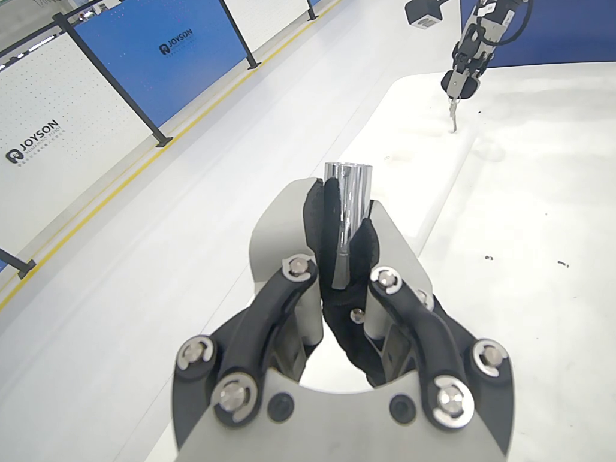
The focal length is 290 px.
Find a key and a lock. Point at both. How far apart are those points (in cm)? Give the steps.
Key: at (453, 116), depth ≈ 50.1 cm
Lock: at (349, 177), depth ≈ 11.9 cm
Difference across the image ≈ 24.0 cm
Depth difference = 50.1 − 11.9 = 38.2 cm
Distance = √(difference across the image² + depth difference²) = √(24.0² + 38.2²) = 45.1 cm
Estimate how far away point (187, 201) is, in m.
1.89
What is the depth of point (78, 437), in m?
1.00
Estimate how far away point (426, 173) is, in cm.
46.6
